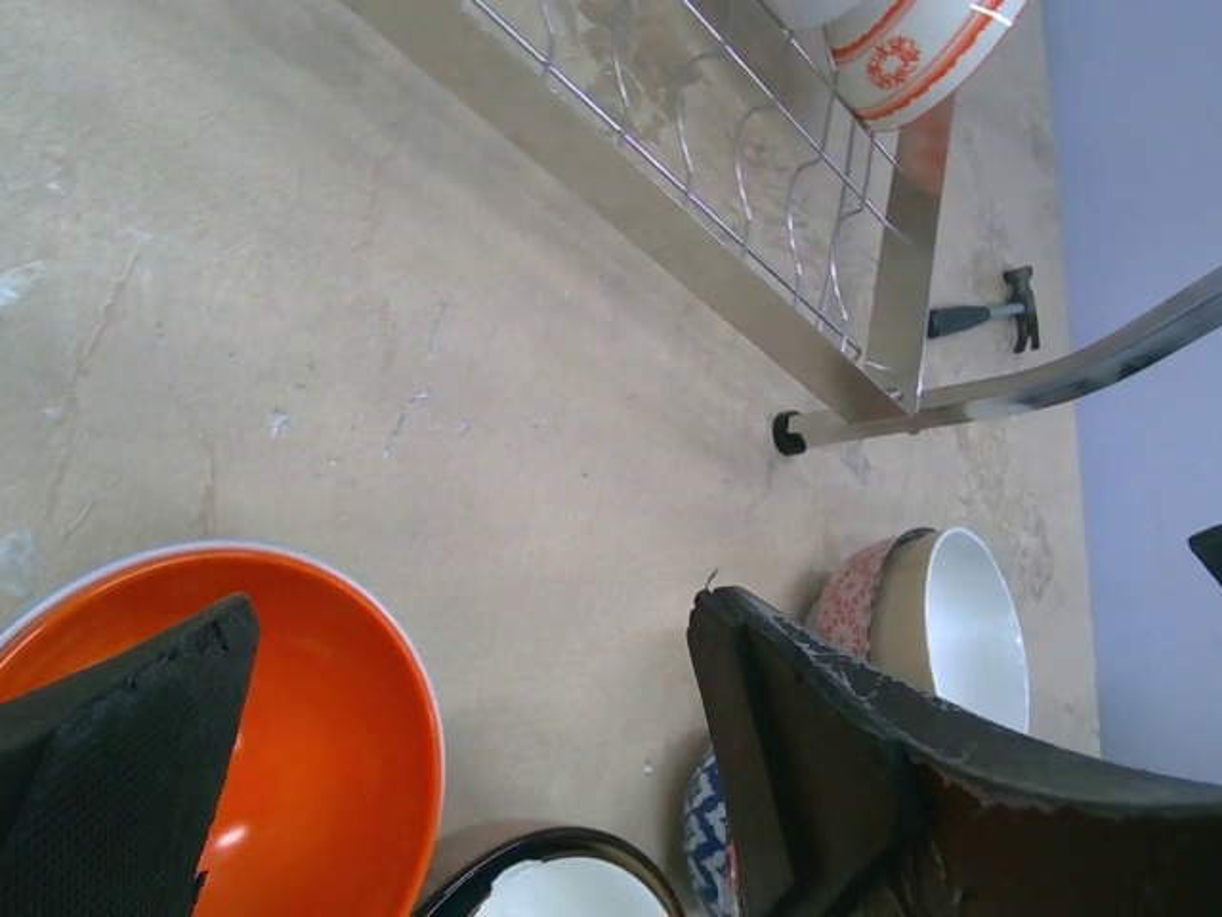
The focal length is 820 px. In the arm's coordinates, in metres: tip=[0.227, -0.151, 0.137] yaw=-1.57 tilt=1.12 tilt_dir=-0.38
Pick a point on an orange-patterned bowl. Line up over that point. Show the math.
Orange-patterned bowl: pixel (319, 849)
Going straight down, the gripper lands at: (335, 602)
Error right in the image ~ 0.008 m
Error up in the image ~ -0.062 m
Image right, in the arm's axes = (cos(yaw), sin(yaw)) = (cos(-1.57), sin(-1.57)) = (0.001, -1.000)
Image up, in the arm's axes = (-sin(yaw), cos(yaw)) = (1.000, 0.001)
Move = error right * image right + error up * image up = 0.008 * (0.001, -1.000) + (-0.062) * (1.000, 0.001) = (-0.062, -0.008) m
Target = tip + move = (0.227, -0.151) + (-0.062, -0.008) = (0.165, -0.159) m
Distance to move = sqrt((-0.062)**2 + (-0.008)**2) = 0.063 m
Lined up before the move (within 0.02 m)? 0.063 >= 0.02, so no
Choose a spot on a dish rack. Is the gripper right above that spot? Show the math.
Dish rack: pixel (663, 100)
Going straight down, the gripper lands at: (335, 602)
Error right in the image ~ 0.187 m
Error up in the image ~ 0.241 m
Image right, in the arm's axes = (cos(yaw), sin(yaw)) = (cos(-1.57), sin(-1.57)) = (0.001, -1.000)
Image up, in the arm's axes = (-sin(yaw), cos(yaw)) = (1.000, 0.001)
Move = error right * image right + error up * image up = 0.187 * (0.001, -1.000) + 0.241 * (1.000, 0.001) = (0.241, -0.187) m
Target = tip + move = (0.227, -0.151) + (0.241, -0.187) = (0.468, -0.338) m
Distance to move = sqrt(0.241**2 + (-0.187)**2) = 0.305 m
Lined up (within 0.02 m)? 0.305 >= 0.02, so no
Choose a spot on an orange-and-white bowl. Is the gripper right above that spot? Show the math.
Orange-and-white bowl: pixel (909, 46)
Going straight down, the gripper lands at: (335, 602)
Error right in the image ~ 0.249 m
Error up in the image ~ 0.247 m
Image right, in the arm's axes = (cos(yaw), sin(yaw)) = (cos(-1.57), sin(-1.57)) = (0.001, -1.000)
Image up, in the arm's axes = (-sin(yaw), cos(yaw)) = (1.000, 0.001)
Move = error right * image right + error up * image up = 0.249 * (0.001, -1.000) + 0.247 * (1.000, 0.001) = (0.247, -0.249) m
Target = tip + move = (0.227, -0.151) + (0.247, -0.249) = (0.474, -0.400) m
Distance to move = sqrt(0.247**2 + (-0.249)**2) = 0.351 m
Lined up (within 0.02 m)? 0.351 >= 0.02, so no
